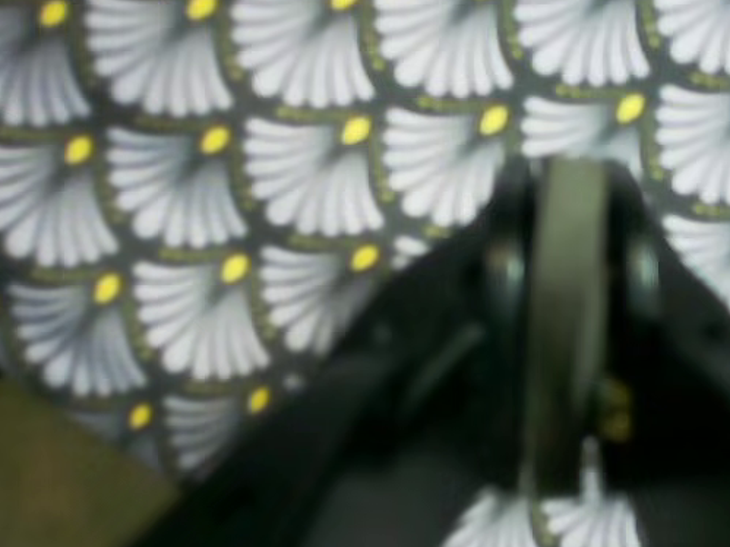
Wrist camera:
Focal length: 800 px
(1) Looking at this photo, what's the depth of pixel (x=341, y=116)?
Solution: 169 millimeters
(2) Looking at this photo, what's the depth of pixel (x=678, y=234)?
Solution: 159 millimeters
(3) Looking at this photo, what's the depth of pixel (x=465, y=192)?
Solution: 167 millimeters
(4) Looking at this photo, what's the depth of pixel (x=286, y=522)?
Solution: 64 millimeters
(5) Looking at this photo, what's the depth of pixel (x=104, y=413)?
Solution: 191 millimeters
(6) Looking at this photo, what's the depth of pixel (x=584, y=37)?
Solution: 156 millimeters
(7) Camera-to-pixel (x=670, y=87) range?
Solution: 154 millimeters
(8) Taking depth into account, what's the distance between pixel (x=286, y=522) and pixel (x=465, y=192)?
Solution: 112 millimeters
